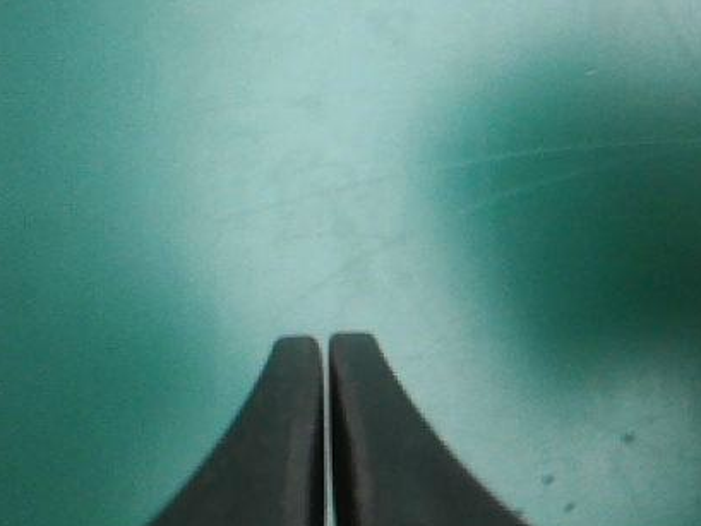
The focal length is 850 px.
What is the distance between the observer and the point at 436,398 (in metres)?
0.265

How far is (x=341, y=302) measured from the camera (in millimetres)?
258

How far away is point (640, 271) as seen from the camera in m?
0.280

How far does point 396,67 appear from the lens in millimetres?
268

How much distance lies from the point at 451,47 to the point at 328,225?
7.2cm

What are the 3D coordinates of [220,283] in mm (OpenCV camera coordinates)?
(-38, 6, 249)

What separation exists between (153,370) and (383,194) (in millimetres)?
86

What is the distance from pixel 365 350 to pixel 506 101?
181 mm

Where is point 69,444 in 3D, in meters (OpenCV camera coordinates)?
(-0.078, 0.050, 0.239)

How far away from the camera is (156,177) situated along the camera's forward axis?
9.68 inches

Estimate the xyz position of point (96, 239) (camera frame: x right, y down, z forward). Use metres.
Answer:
(-0.073, -0.007, 0.242)

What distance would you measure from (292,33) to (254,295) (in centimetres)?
8.3

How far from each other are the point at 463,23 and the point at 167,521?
227 mm

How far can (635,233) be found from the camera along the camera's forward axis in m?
0.280

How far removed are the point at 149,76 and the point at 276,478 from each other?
18.8 cm

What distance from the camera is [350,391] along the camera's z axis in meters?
0.099

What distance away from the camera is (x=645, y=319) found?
0.280 metres

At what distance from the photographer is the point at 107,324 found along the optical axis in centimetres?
24.2
